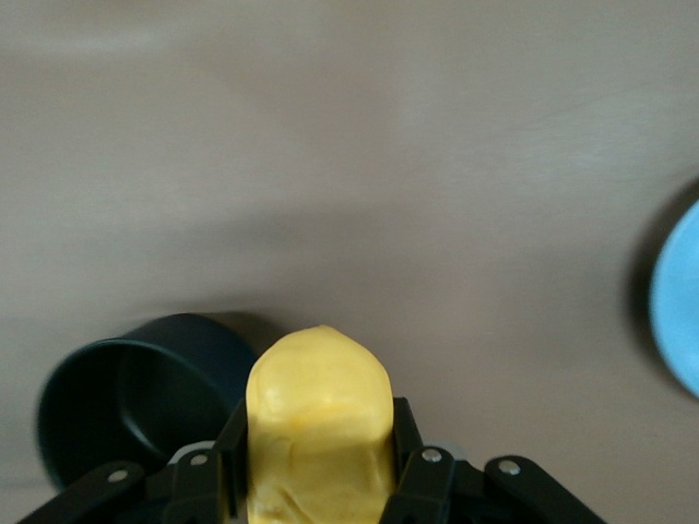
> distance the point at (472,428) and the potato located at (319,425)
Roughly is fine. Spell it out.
Eleven inches
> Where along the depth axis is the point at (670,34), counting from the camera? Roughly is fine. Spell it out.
Eleven inches
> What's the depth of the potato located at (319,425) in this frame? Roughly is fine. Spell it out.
Five inches
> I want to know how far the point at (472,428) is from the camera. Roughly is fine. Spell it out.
Fourteen inches
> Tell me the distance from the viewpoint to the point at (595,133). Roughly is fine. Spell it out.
Twelve inches
